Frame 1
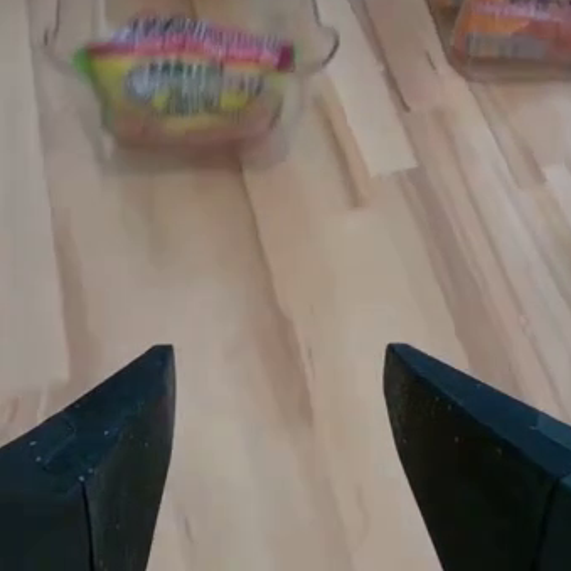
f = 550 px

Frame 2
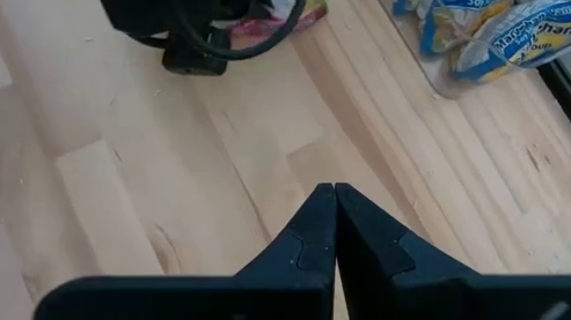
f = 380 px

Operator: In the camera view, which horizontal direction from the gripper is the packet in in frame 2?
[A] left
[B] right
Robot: [B] right
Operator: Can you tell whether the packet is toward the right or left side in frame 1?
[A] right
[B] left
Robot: [B] left
